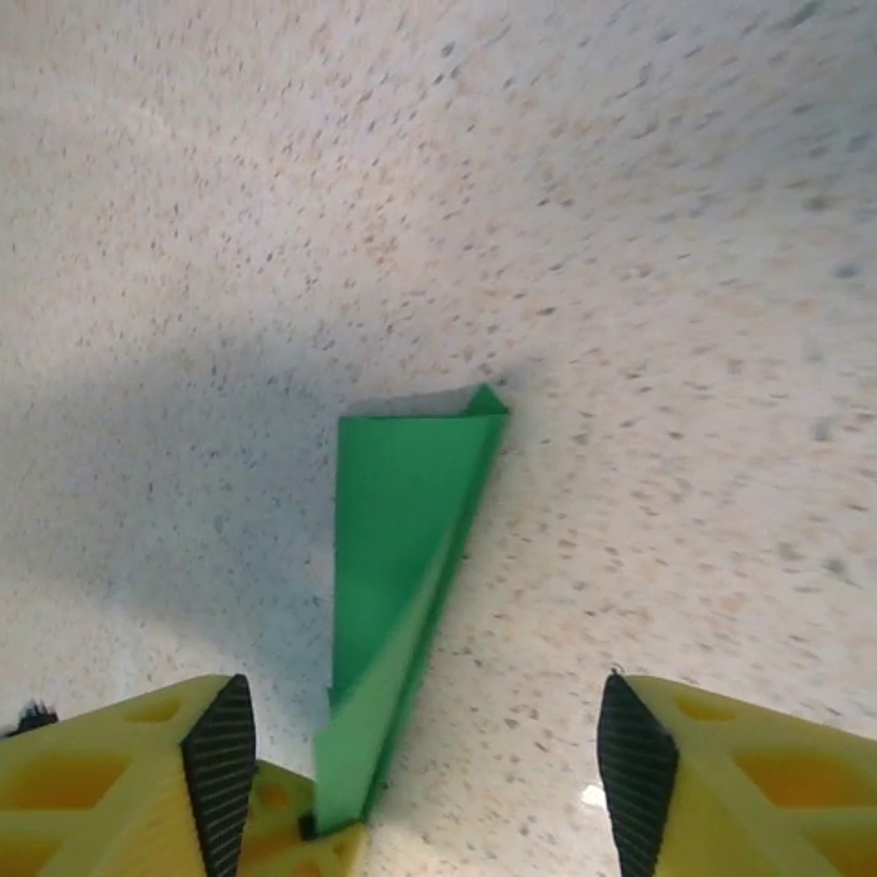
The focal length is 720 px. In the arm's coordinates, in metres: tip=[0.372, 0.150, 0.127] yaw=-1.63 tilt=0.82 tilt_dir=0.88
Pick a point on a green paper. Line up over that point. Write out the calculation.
Green paper: at (410, 474)
Where the gripper would land: (727, 572)
Error right in the picture ≈ -0.105 m
Error up in the picture ≈ 0.023 m
Picture right, in the arm's axes = (cos(yaw), sin(yaw)) = (cos(-1.63), sin(-1.63)) = (-0.059, -0.998)
Picture up, in the arm's axes = (-sin(yaw), cos(yaw)) = (0.998, -0.059)
Move = error right · picture right + error up · picture up = -0.105 · (-0.059, -0.998) + 0.023 · (0.998, -0.059) = (0.029, 0.103) m
Goal = tip + move = (0.372, 0.150) + (0.029, 0.103) = (0.401, 0.253) m
Length of the move = √(0.029² + 0.103²) = 0.107 m
Lined up already (within 0.02 m)? 0.107 ≥ 0.02, so no
